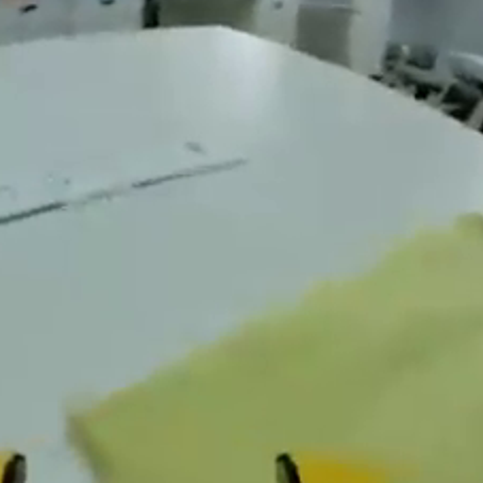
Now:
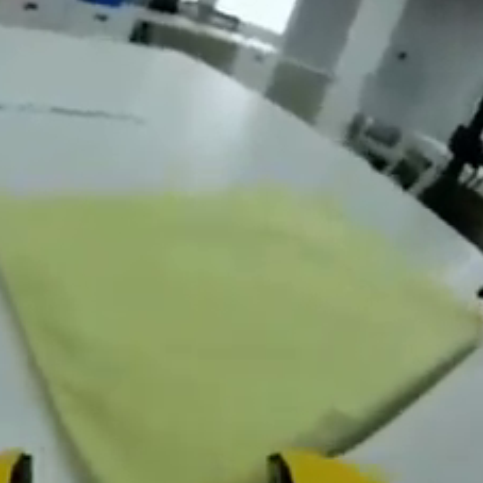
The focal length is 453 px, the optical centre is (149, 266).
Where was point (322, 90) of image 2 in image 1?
[347, 24]
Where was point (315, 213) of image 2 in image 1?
out of view
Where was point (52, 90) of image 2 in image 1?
[118, 141]
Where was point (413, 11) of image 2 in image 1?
out of view
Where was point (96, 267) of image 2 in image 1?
out of view
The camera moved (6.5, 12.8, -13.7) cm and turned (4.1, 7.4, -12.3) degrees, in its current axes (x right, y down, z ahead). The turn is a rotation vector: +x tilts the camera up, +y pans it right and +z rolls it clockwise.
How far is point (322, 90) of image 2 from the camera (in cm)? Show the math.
Match in image 1: (347, 24)
Lens distortion: too large to triangulate
Depth by eye ≈ 377.9 cm
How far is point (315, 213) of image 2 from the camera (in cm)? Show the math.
Match in image 1: out of view, so can't triangulate
Depth by eye ≈ 42.2 cm
